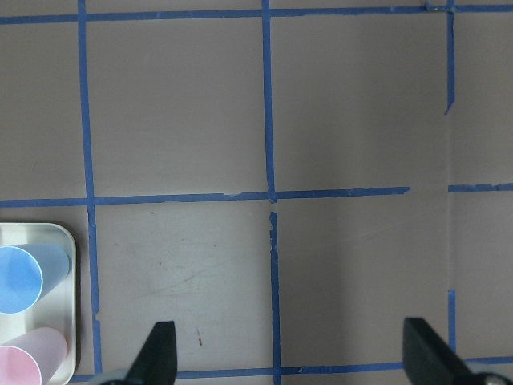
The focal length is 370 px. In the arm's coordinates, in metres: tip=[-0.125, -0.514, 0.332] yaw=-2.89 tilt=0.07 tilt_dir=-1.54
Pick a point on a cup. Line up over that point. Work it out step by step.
Cup: pixel (26, 284)
Spot straight below the gripper: (264, 228)
Gap right in the picture ≈ -0.307 m
Gap up in the picture ≈ -0.068 m
Picture right, in the arm's axes = (cos(yaw), sin(yaw)) = (cos(-2.89), sin(-2.89)) = (-0.969, -0.249)
Picture up, in the arm's axes = (-sin(yaw), cos(yaw)) = (0.249, -0.969)
Move = gap right × picture right + gap up × picture up = -0.307 × (-0.969, -0.249) + (-0.068) × (0.249, -0.969) = (0.281, 0.142) m
Goal = tip + move = (-0.125, -0.514) + (0.281, 0.142) = (0.156, -0.372) m
Length of the move = √(0.281² + 0.142²) = 0.315 m
Lined up before moving (within 0.02 m)? 0.315 ≥ 0.02, so no
